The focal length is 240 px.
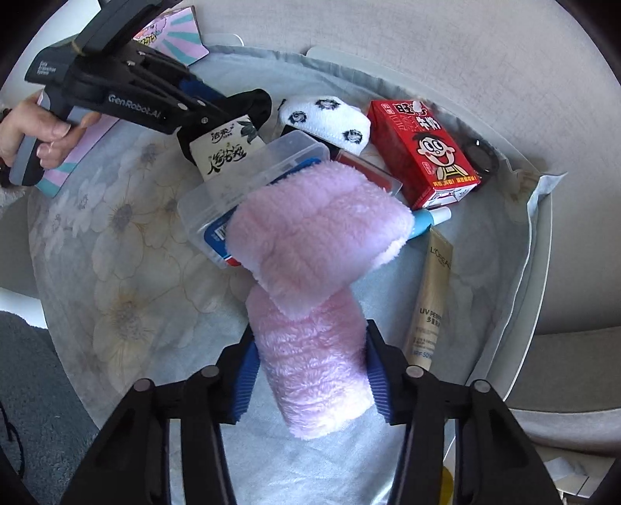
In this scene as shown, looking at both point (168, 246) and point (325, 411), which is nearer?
point (325, 411)

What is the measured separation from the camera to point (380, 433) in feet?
0.346

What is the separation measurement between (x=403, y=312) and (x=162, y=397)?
124mm

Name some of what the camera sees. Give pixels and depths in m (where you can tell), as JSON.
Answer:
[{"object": "white patterned sock", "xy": [330, 117], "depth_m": 0.135}, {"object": "cream tube", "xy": [431, 295], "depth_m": 0.119}, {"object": "clear plastic box", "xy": [252, 183]}, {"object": "round black case", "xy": [481, 155], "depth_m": 0.136}, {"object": "white tray", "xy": [543, 249]}, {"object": "red carton", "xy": [423, 152], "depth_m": 0.124}]

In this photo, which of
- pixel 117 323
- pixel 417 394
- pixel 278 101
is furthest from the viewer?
pixel 278 101

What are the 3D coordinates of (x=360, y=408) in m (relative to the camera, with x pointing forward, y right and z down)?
(0.095, 0.024, 0.069)

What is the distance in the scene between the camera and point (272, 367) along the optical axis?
0.092 m

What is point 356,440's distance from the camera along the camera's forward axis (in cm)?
10.5

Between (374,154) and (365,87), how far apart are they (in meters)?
0.094

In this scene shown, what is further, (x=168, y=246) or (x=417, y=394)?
(x=168, y=246)

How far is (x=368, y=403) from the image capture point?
9.7 centimetres

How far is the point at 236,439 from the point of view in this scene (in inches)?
4.12

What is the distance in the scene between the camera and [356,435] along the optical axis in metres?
0.106

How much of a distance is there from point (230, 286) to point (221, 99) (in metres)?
0.132

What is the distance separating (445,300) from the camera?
12.5cm

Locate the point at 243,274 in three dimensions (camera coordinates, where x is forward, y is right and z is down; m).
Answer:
(0.134, -0.038, 0.008)

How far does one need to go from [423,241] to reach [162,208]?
18.3 centimetres

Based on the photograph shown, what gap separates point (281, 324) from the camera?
0.093 meters
